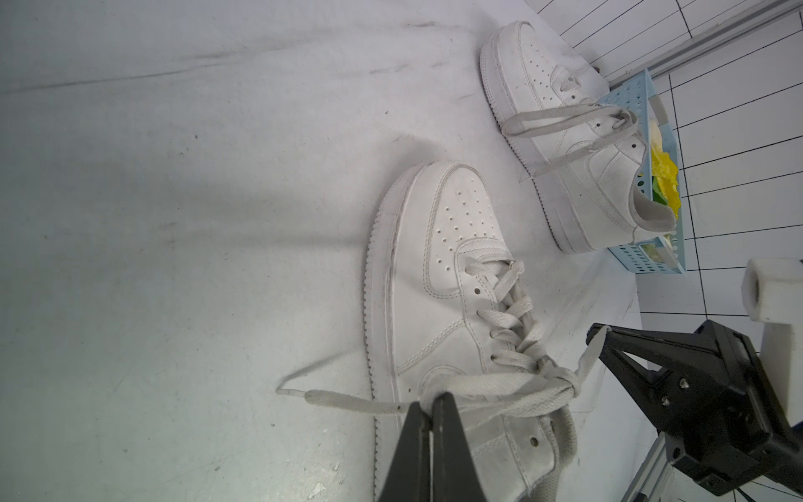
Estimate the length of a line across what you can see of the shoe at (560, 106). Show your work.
True size ≈ 25.2 cm
Edges: (519, 21), (627, 243)
Size in pixels = sqrt((627 - 519)^2 + (243 - 21)^2) = 247 px
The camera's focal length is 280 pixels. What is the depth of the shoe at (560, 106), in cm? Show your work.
Depth = focal length * true size / size in pixels = 280 * 25.2 / 247 = 28.6 cm
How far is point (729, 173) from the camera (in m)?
0.507
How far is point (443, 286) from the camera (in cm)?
17.2
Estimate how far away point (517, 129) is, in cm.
30.7
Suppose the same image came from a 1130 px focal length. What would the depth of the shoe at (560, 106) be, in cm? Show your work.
Depth = focal length * true size / size in pixels = 1130 * 25.2 / 247 = 115.3 cm
